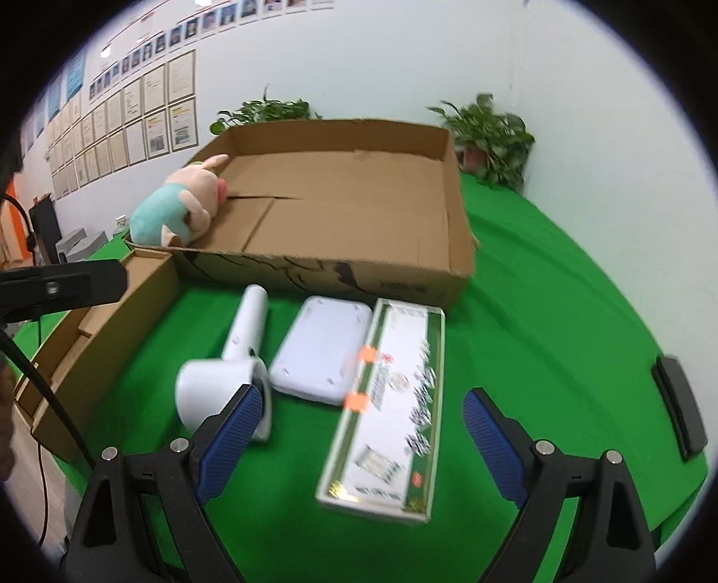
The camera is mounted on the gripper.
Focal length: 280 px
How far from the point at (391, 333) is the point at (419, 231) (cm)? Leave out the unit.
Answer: 18.7
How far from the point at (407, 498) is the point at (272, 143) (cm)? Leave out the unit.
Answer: 58.1
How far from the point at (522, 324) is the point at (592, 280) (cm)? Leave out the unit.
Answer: 28.7
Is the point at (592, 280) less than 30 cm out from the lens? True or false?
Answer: False
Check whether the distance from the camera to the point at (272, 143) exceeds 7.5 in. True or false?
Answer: True
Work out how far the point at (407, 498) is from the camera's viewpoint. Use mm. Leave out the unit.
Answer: 120
